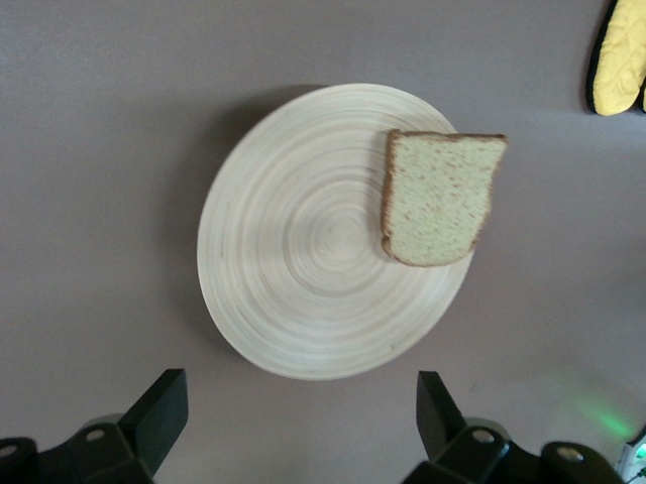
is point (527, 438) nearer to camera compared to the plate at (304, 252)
no
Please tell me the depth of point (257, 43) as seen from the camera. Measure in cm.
roughly 32.7 centimeters
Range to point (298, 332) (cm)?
roughly 41.5 centimeters
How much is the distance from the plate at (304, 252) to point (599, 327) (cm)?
roughly 60.3 centimeters
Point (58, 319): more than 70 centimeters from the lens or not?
no
